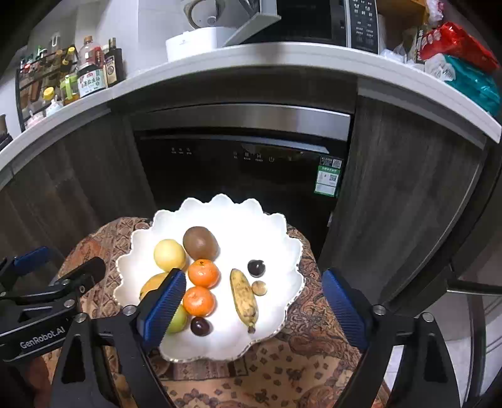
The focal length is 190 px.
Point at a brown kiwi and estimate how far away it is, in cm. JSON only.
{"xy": [199, 243], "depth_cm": 29.7}
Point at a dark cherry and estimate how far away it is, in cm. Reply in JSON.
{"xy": [199, 326], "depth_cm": 21.7}
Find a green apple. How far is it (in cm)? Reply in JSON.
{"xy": [180, 318], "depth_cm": 21.3}
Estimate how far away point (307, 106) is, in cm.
29.4
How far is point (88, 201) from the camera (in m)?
0.426
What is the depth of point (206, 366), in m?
0.196
